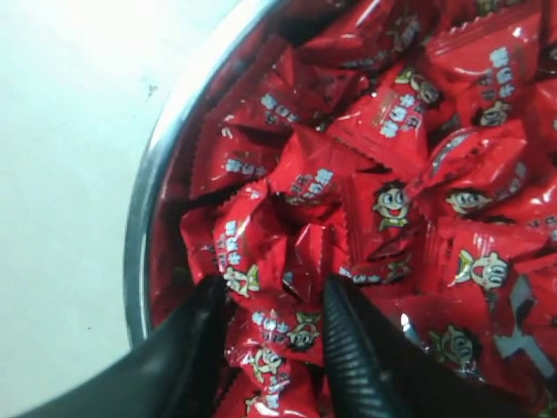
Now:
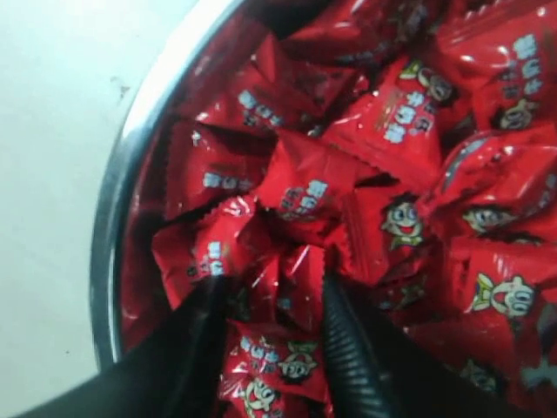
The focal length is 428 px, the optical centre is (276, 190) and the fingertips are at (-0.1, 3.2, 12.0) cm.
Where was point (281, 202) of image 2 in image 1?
[291, 187]
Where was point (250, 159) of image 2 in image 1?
[265, 149]
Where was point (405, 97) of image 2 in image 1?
[398, 98]
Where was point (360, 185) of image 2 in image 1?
[357, 172]
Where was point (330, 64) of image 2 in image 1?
[337, 69]
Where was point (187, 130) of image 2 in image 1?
[215, 124]
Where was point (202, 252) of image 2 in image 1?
[220, 230]
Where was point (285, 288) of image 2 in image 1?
[291, 264]
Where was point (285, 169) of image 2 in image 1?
[297, 158]
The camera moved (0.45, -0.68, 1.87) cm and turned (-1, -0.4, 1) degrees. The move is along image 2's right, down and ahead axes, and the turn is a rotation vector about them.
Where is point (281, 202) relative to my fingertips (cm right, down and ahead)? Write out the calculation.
Match in image 1: (291, 187)
Lens distortion: small
Without the rotation = (291, 187) rotated by (1, 0.4, -1) degrees = (294, 179)
Shift in y = 179 − 202 = -23 px
Pixels from centre = 179 − 190 = -11 px
Depth = (focal length × move down − pixels from centre × move ahead) / shift = (428 × (-0.68) − (-11) × 1.87) / (-23) = (-291.04 − (-20.57)) / (-23) = -270.47 / (-23) = 11.8 cm
Right of the camera = (x − centre x) × depth / focal length = (281 − 276) × 11.8 / 428 = 0.1 cm
Down from the camera = (y − centre y) × depth / focal length = (202 − 190) × 11.8 / 428 = 0.3 cm
From the fingertips = (right, down, depth) − fingertips = (0.1, 0.3, 11.8) − (-0.1, 3.2, 12.0) = (0.2, -2.9, -0.2) cm
Is that point where the fingertips would close? no
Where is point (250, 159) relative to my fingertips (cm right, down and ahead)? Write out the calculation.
Match in image 1: (265, 149)
Lens distortion: small
Without the rotation = (265, 149) rotated by (1, 0.4, -1) degrees = (267, 142)
Shift in x = 267 − 250 = 17 px
Pixels from centre = 267 − 276 = -9 px
Depth = (focal length × move right − pixels from centre × move ahead) / shift = (428 × 0.45 − (-9) × 1.87) / 17 = (192.6 − (-16.83)) / 17 = 209.43 / 17 = 12.3 cm
Right of the camera = (x − centre x) × depth / focal length = (250 − 276) × 12.3 / 428 = -0.7 cm
Down from the camera = (y − centre y) × depth / focal length = (159 − 190) × 12.3 / 428 = -0.9 cm
From the fingertips = (right, down, depth) − fingertips = (-0.7, -0.9, 12.3) − (-0.1, 3.2, 12.0) = (-0.6, -4.1, 0.3) cm
Is that point where the fingertips would close? no
